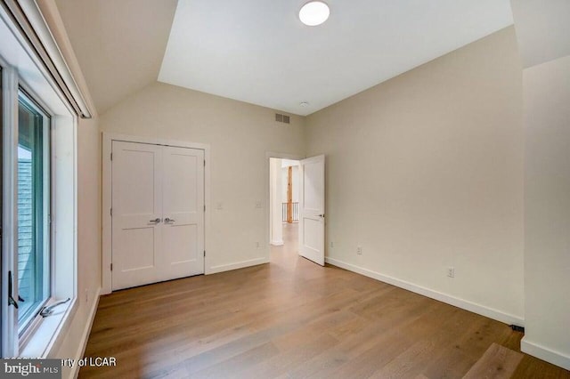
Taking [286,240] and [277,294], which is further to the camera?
[286,240]

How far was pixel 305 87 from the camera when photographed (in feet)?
11.8

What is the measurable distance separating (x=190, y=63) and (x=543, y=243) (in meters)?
3.97

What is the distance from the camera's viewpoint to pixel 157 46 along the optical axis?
2365 millimetres

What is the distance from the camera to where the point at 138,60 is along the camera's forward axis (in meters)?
2.39

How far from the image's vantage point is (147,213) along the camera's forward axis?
334 cm

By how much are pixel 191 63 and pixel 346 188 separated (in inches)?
116

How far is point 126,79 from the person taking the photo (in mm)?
2596

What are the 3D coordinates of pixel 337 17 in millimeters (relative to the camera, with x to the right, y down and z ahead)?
(484, -1574, 2135)

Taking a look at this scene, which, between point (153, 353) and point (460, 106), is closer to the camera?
point (153, 353)

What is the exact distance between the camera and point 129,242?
3227 millimetres

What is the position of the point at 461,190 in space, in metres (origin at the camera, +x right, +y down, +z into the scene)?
(2.02, 0.02, 2.67)

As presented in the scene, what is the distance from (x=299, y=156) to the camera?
4.86 m

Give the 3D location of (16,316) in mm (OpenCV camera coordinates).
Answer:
(-1315, 622, 1145)

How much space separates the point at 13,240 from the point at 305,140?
14.5 feet

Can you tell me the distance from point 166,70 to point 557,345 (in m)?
4.78

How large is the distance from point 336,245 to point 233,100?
3155mm

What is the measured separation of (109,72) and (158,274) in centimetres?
266

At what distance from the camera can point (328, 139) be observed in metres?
4.42

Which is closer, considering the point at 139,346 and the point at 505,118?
the point at 139,346

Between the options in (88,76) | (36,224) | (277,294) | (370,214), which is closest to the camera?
(36,224)

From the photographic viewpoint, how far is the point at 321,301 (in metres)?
2.86

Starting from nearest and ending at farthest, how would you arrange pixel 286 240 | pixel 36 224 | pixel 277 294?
pixel 36 224, pixel 277 294, pixel 286 240
